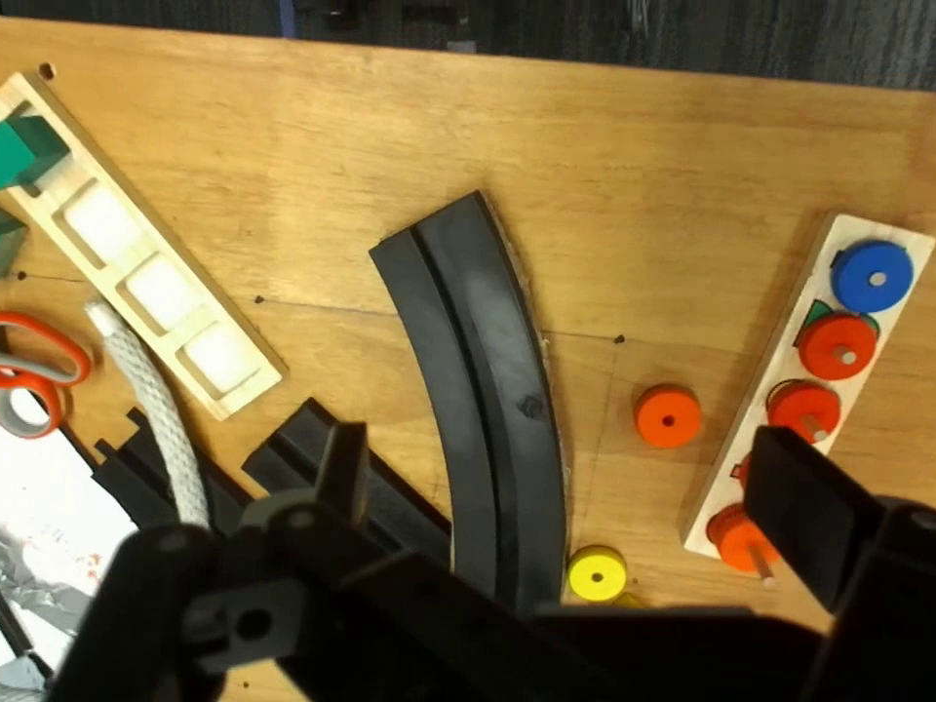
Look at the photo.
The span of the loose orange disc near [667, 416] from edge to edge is 3.8 cm.
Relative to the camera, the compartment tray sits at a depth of 42.1 cm.
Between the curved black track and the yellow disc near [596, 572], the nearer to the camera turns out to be the curved black track.
